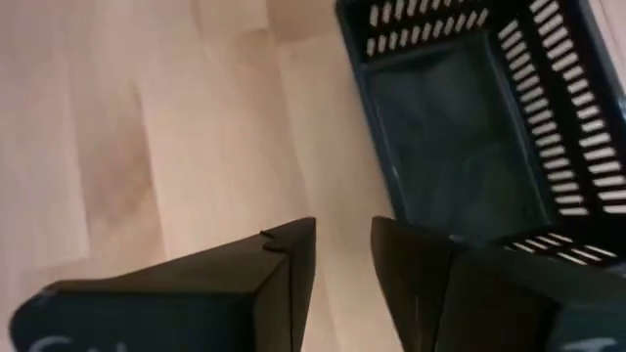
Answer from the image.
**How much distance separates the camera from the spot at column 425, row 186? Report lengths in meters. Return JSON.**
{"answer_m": 0.190}

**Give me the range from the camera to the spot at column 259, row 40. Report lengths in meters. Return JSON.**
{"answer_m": 0.206}

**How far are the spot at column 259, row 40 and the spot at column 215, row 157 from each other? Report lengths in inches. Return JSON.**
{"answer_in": 3.2}

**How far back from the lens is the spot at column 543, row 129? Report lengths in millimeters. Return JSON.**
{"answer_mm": 184}

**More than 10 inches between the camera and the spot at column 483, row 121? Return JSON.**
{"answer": false}

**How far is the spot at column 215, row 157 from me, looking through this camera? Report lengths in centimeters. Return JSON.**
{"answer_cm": 19.8}

